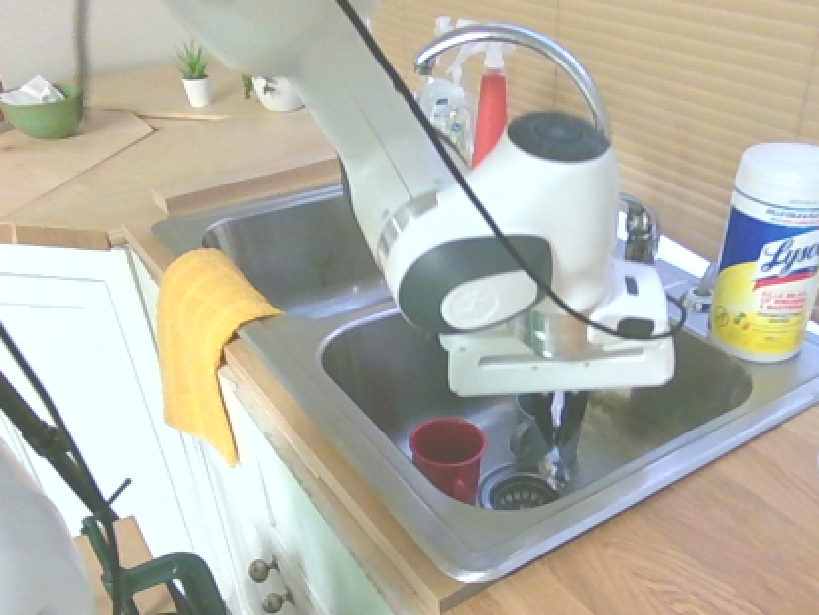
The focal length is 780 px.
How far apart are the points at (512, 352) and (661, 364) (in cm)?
12.7
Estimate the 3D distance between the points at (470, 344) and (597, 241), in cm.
15.3
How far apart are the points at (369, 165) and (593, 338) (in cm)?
21.2
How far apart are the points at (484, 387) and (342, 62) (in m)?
0.29
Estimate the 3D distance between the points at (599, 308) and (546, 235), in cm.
9.4
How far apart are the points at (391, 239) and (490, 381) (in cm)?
19.7
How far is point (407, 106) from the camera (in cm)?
55.3
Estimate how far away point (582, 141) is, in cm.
49.6
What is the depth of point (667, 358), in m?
0.65
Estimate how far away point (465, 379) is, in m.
0.68
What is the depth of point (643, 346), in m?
0.65
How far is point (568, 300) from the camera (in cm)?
57.3
